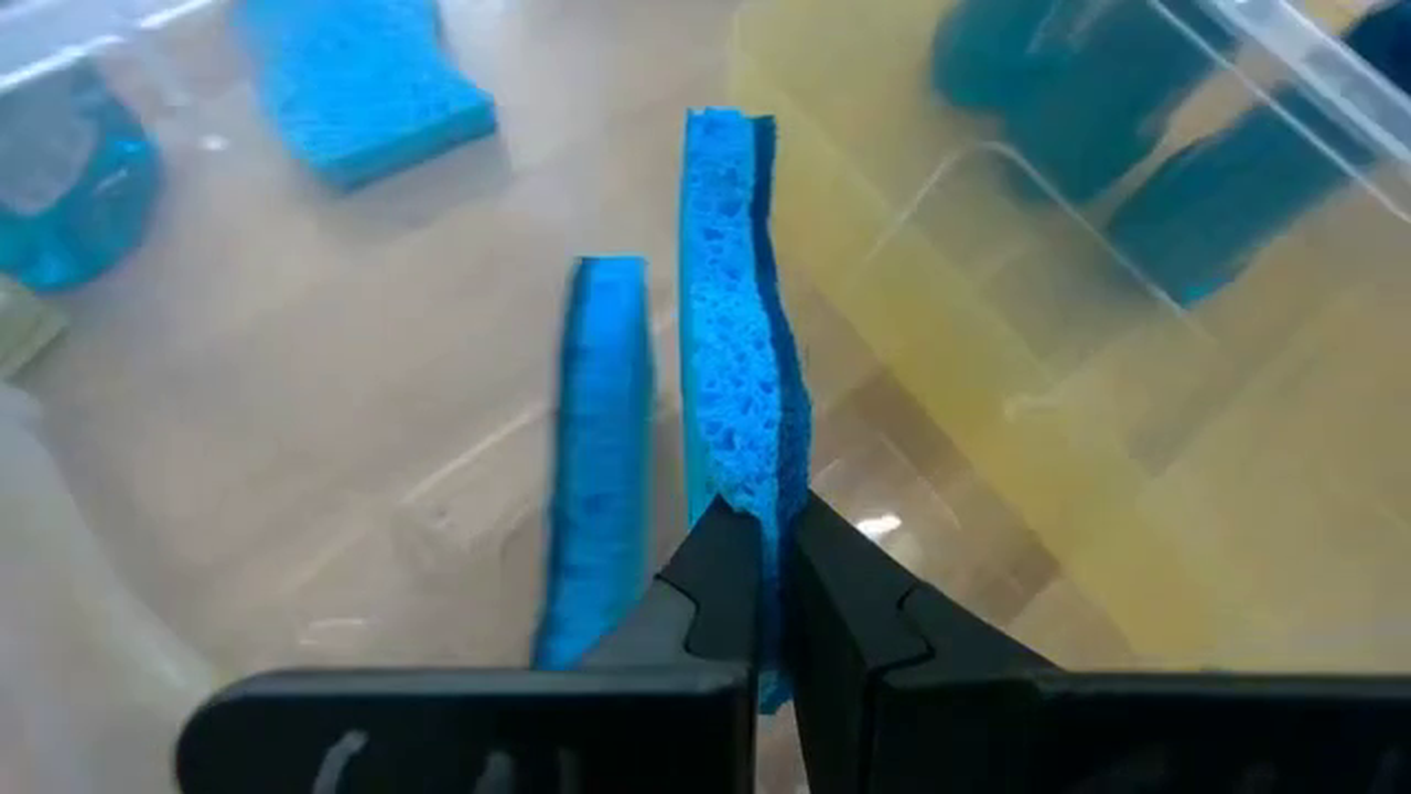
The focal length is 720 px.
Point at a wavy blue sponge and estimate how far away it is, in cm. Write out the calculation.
Position in the image: (746, 420)
Opposite edges: (685, 412), (811, 406)
Apparent size = sqrt((811 - 685)**2 + (412 - 406)**2) = 126 px
Physical size ~ 1.9 cm
Distance = focal length * physical size / apparent size = 720 * 1.9 / 126 = 10.9 cm
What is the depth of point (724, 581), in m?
0.074
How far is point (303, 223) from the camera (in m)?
0.241
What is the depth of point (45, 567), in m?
0.191
